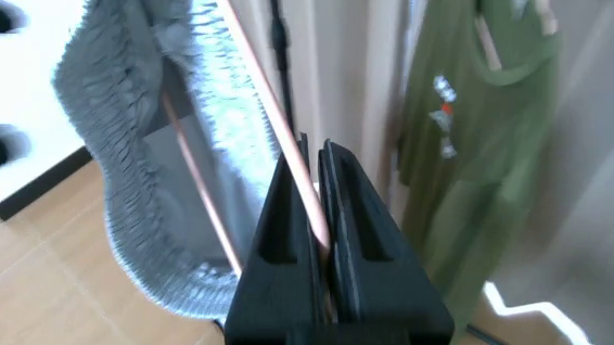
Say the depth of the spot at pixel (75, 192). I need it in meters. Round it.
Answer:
Around 1.41 m.
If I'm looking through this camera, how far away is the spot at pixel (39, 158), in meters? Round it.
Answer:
Around 1.48 m.
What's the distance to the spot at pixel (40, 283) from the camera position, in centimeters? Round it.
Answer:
Around 116 cm.
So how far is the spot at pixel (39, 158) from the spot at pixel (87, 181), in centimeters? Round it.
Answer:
Around 27 cm.
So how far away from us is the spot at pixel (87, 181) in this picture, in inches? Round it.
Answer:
Around 57 in.
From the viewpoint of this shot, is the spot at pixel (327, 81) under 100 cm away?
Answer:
Yep.
